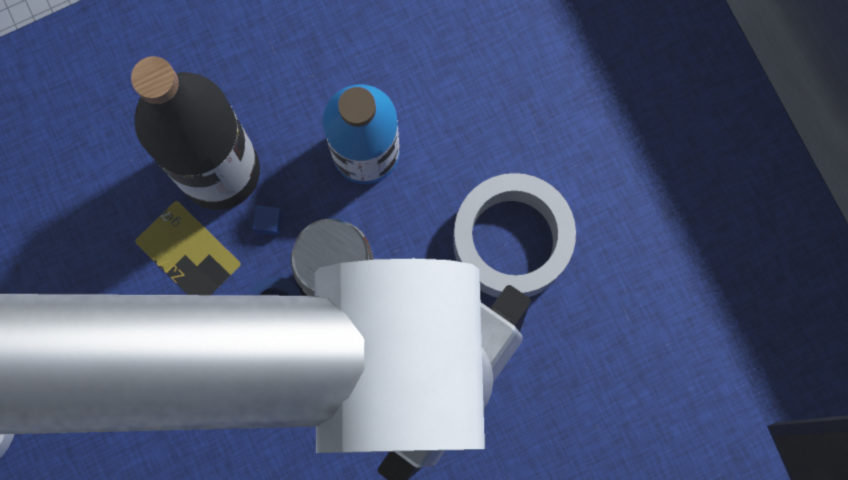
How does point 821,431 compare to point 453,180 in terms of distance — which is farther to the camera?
point 453,180

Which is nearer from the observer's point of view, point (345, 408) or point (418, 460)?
point (345, 408)

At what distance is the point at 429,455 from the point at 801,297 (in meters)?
0.553

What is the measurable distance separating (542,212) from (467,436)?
2.028 ft

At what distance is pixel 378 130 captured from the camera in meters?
1.088

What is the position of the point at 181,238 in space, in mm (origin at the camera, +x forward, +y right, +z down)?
(1206, -222, -1)

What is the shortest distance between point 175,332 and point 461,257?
0.599 meters

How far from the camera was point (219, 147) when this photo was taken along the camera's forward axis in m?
1.030

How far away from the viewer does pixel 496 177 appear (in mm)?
1167

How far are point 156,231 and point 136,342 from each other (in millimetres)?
655

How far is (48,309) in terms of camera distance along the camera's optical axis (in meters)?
0.565

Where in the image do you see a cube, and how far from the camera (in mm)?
[267,220], 1187 mm

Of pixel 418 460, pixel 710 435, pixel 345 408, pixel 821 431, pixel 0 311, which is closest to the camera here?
pixel 0 311

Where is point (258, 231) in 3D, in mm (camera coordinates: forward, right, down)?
(1197, -151, -8)

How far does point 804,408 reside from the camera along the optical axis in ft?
3.875

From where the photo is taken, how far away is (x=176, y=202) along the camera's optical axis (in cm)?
121.1

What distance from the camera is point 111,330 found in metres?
0.566

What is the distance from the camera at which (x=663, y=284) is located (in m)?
1.199
